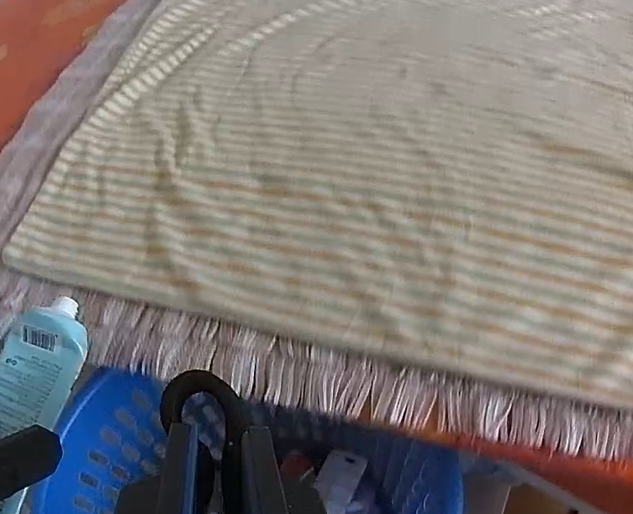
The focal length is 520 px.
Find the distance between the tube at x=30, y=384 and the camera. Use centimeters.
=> The image puts the tube at x=30, y=384 at a depth of 16.1 cm.
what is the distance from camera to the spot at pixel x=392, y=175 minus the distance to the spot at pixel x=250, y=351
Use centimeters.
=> Seen from the camera, the spot at pixel x=392, y=175 lies further off than the spot at pixel x=250, y=351 by about 4.6 cm.
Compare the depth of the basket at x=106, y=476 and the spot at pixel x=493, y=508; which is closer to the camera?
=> Of the basket at x=106, y=476 and the spot at pixel x=493, y=508, the lower depth value goes to the basket at x=106, y=476.
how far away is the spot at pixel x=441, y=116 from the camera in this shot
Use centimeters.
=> The spot at pixel x=441, y=116 lies at roughly 31.6 cm from the camera.
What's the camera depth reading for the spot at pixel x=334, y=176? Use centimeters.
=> The camera depth at the spot at pixel x=334, y=176 is 29.3 cm.
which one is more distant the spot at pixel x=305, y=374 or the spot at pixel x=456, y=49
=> When the spot at pixel x=305, y=374 and the spot at pixel x=456, y=49 are compared by camera distance, the farther is the spot at pixel x=456, y=49.
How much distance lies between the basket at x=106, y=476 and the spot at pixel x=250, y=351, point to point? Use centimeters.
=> distance from the basket at x=106, y=476 to the spot at pixel x=250, y=351 is roughly 17.9 cm
